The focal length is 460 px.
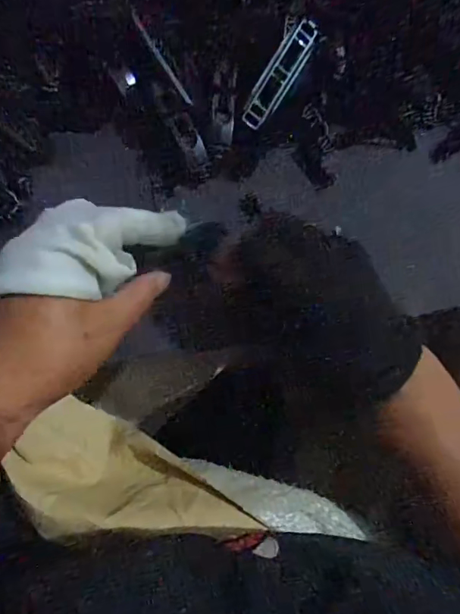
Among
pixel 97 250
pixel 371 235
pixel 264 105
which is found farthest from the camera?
pixel 371 235

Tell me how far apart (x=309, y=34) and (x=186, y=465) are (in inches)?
12.07

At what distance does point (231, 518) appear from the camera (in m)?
0.30

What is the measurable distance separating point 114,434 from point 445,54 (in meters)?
0.38

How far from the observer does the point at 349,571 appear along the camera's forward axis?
265 mm

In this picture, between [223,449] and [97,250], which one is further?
[223,449]

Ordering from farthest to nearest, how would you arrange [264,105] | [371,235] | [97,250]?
1. [371,235]
2. [264,105]
3. [97,250]

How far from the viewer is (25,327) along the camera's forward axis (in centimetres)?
22.0

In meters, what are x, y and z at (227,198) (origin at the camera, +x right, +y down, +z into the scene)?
(-0.003, -0.076, 0.336)

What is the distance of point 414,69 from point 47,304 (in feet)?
0.98

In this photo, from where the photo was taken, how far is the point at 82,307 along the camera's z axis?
22.9 cm

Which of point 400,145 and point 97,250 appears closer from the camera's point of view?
point 97,250

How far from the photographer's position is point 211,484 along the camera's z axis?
32.6 centimetres

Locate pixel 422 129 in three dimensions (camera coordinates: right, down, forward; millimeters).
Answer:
(135, -124, 343)

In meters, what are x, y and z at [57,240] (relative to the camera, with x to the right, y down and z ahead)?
(-0.084, -0.032, 0.222)

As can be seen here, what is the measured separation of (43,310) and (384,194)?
250 millimetres

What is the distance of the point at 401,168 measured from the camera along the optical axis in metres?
0.34

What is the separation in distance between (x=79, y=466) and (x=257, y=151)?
0.902ft

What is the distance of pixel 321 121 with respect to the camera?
32.9 cm

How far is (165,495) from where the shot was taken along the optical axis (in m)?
0.33

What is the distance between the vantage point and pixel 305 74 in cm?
32.1

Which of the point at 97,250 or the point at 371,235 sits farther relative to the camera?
the point at 371,235
